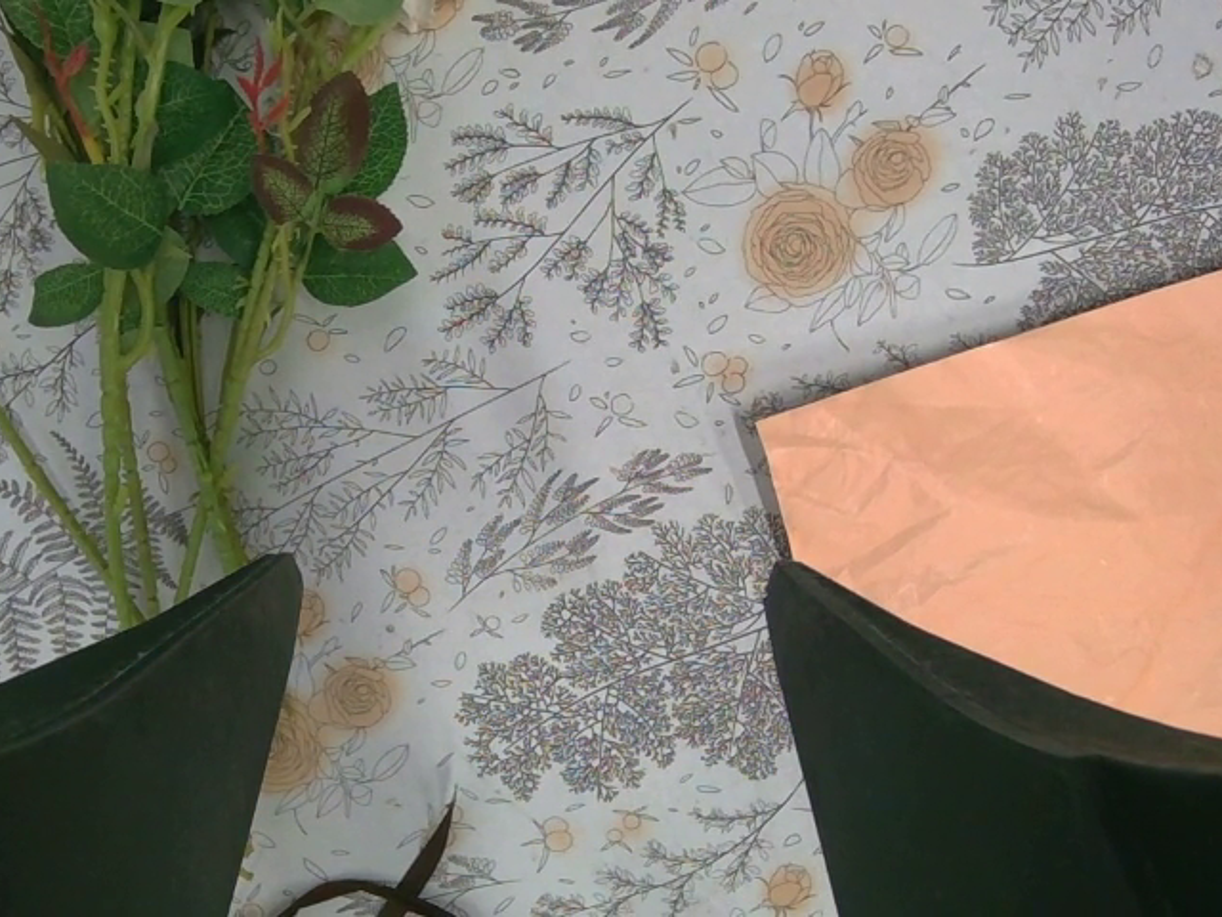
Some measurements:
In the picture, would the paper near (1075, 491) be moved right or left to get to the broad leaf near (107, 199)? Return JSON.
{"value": "left"}
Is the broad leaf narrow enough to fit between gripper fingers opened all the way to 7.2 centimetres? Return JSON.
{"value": true}
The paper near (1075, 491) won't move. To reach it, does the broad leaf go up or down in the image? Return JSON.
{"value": "down"}
